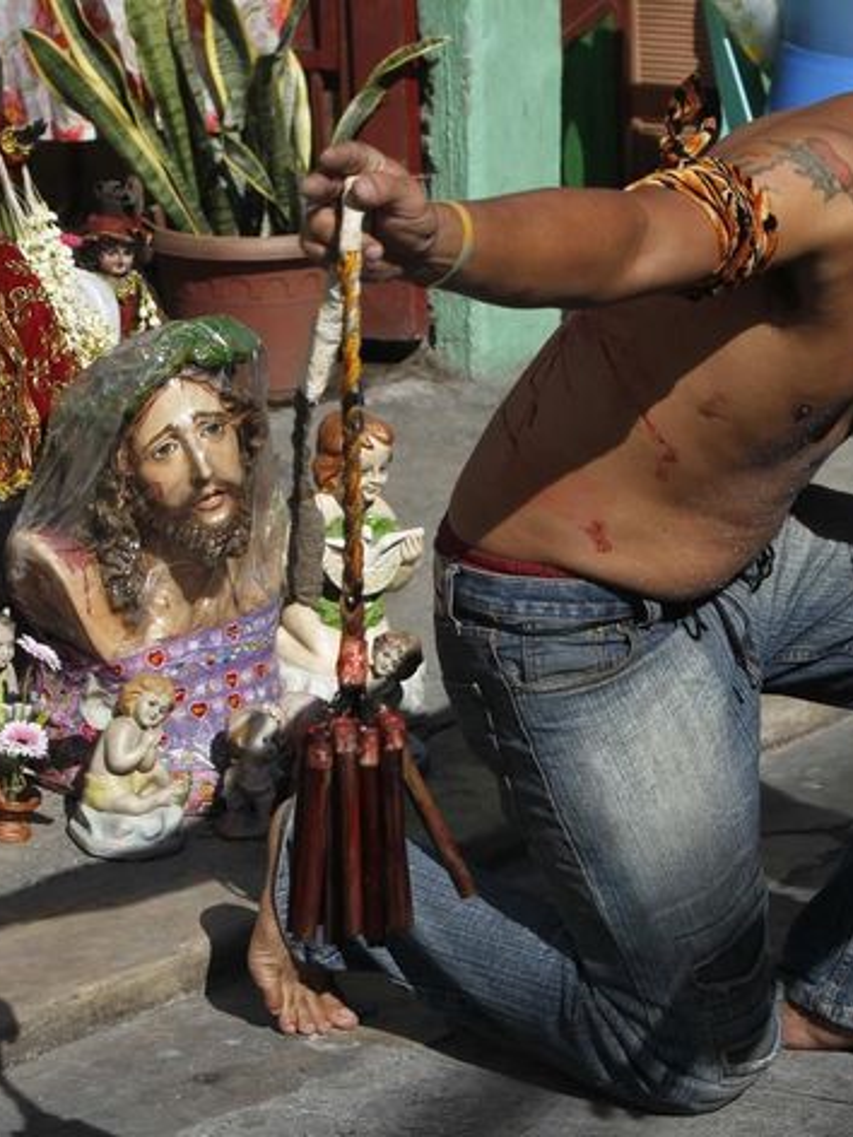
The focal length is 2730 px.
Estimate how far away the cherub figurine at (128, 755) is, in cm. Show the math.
Opposite edges: (165, 676), (104, 860)
True size ≈ 32.6 cm
Size in the image = sqrt((165 - 104)^2 + (860 - 676)^2) = 194 px
Distance from the camera = focal length * true size / size in the image = 2730 * 32.6 / 194 = 458.8 cm
